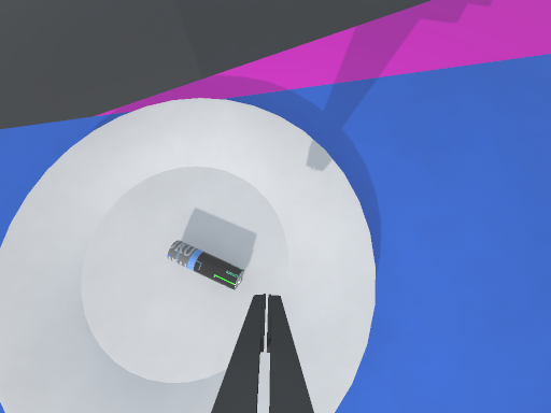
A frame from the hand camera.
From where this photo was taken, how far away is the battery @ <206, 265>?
16.7cm.
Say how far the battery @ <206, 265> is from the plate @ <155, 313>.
5.0cm.
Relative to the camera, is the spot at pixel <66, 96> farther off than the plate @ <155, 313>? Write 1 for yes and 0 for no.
1
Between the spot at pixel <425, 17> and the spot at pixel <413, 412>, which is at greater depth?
The spot at pixel <425, 17>.
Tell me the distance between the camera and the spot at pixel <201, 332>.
16.9cm.
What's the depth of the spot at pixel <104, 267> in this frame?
18.5cm.
